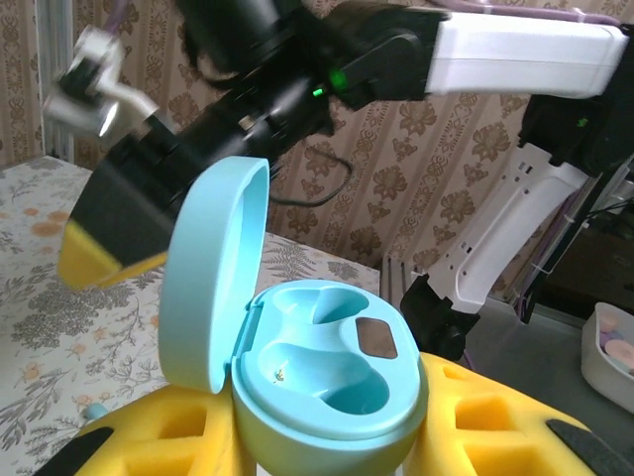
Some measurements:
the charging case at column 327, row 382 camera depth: 0.077 m.
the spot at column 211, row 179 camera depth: 0.062 m.
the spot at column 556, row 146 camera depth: 0.372 m.
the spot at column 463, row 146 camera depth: 0.702 m.
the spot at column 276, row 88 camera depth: 0.250 m.
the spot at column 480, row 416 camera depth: 0.070 m.
